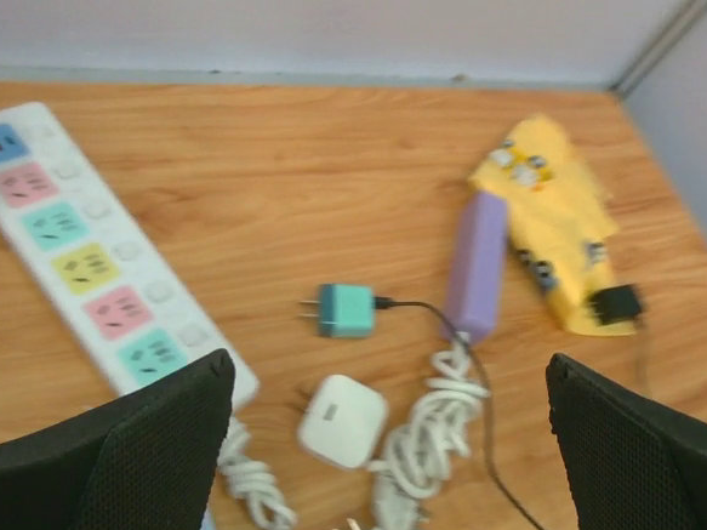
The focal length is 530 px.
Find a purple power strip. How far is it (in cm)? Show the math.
Pixel: (475, 279)
Endpoints: (453, 263), (503, 270)
Size in the image = sqrt((503 - 453)^2 + (270 - 263)^2) = 50 px
Actual size: about 4.6 cm
Distance = focal length * actual size / size in the image = 530 * 4.6 / 50 = 48.8 cm
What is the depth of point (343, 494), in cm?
39.5
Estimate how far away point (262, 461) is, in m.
0.386
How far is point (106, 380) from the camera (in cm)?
37.4
